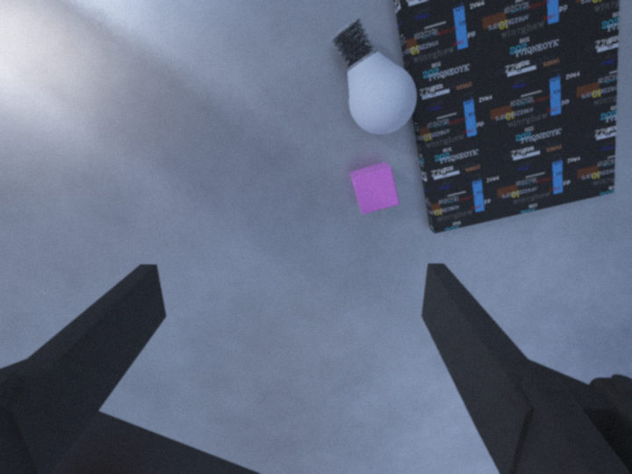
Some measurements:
**Question:** What is the depth value of the book at pixel (511, 104)?
**Answer:** 280 mm

**Question:** Tell me the distance between the camera and the block at pixel (375, 188).
**Answer:** 287 mm

**Question:** Now find how far pixel (570, 204) is from the book at pixel (511, 104).
**Answer:** 117 mm

**Question:** Checking: how far is pixel (174, 58) from my camera right now?
**Answer:** 287 mm

**Question:** what is distance of the bulb at pixel (374, 82) to the camera
**Answer:** 247 mm

**Question:** Which is closer to where the photo was taken from, pixel (231, 341) or pixel (226, 121)?
**Answer:** pixel (226, 121)

**Question:** What's the depth to pixel (161, 149)?
**Answer:** 313 mm

